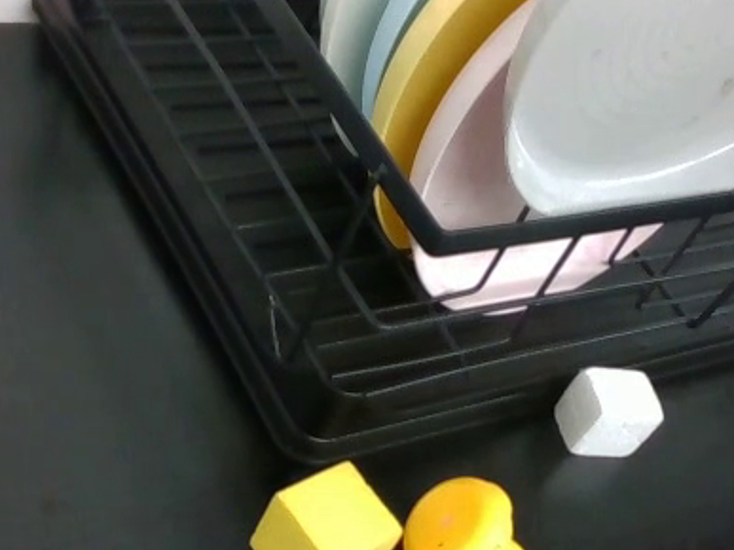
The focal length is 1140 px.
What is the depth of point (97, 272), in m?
0.50
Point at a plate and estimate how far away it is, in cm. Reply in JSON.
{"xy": [668, 82], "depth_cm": 46.7}
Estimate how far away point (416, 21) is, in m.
0.45
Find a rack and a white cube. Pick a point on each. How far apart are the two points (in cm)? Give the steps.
Rack: pixel (289, 281), depth ~ 51.6 cm
White cube: pixel (609, 410), depth ~ 51.9 cm
Gap in the image plane ~ 15.6 cm
Depth gap = 51.9 - 51.6 = 0.3 cm
Straight-line distance = sqrt(gap in the image plane**2 + depth gap**2) = sqrt(15.6**2 + 0.3**2) = 15.6 cm
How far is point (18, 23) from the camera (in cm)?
58.3
